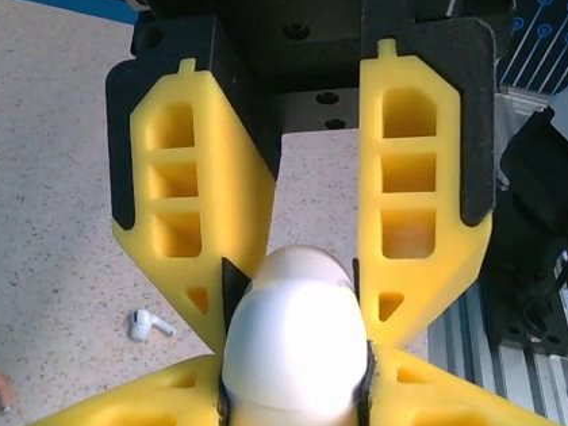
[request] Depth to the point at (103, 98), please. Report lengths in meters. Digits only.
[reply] 0.555
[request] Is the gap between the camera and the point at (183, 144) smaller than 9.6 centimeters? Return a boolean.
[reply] False
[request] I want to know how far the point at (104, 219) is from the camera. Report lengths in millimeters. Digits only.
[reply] 447
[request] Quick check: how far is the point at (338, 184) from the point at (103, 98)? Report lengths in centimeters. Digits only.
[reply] 26.6
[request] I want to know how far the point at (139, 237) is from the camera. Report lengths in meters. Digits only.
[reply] 0.115
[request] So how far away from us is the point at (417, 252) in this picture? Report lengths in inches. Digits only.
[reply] 4.2
